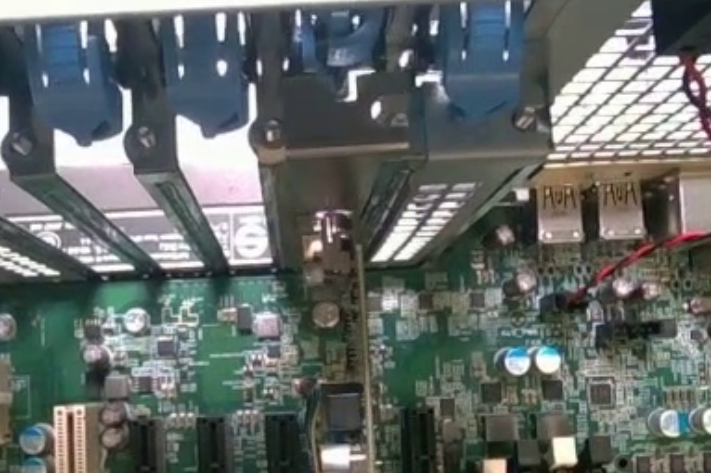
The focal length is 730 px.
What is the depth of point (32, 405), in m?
0.223
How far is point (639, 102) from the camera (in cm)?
15.3
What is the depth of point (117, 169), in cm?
12.6
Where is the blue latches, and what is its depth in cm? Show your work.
Location: (69, 75)
Opposite edges: (32, 91), (112, 75)
Span in the image = sqrt((112 - 32)**2 + (91 - 75)**2) = 82 px
True span ~ 1.2 cm
Distance = focal length * true span / span in the image = 730 * 1.2 / 82 = 10.7 cm
